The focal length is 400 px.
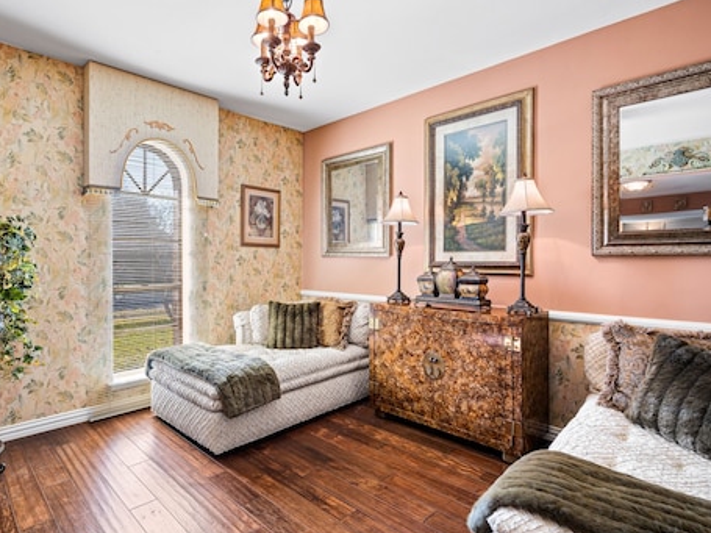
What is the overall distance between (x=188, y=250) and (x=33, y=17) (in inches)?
78.8

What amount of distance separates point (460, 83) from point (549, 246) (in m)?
1.47

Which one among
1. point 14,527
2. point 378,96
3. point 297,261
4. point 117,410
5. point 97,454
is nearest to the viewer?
point 14,527

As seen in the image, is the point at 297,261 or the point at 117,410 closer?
the point at 117,410

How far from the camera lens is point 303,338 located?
11.7ft

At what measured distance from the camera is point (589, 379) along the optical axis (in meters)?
2.65

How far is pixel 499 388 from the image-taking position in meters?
2.73

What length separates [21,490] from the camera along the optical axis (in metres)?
2.02

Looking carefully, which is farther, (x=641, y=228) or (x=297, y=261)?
(x=297, y=261)

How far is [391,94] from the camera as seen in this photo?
12.2 feet

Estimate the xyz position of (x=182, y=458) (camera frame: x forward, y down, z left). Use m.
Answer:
(2.47, 1.23, 1.12)

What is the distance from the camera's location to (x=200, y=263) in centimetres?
362

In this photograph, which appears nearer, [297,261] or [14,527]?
[14,527]

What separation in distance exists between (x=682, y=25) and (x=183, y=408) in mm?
3884

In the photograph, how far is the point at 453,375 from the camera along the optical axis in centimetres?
292

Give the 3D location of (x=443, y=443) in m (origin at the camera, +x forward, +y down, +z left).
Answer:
(2.94, 1.22, -0.57)

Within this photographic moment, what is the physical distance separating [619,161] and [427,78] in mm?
1527

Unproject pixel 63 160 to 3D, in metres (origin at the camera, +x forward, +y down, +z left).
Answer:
(2.77, -0.81, 2.22)

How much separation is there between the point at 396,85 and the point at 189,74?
1729mm

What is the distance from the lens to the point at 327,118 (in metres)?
4.26

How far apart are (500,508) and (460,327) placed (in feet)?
5.12

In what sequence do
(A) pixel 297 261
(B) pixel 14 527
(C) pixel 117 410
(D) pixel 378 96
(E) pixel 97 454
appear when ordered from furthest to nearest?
(A) pixel 297 261
(D) pixel 378 96
(C) pixel 117 410
(E) pixel 97 454
(B) pixel 14 527

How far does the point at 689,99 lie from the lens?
8.34 ft
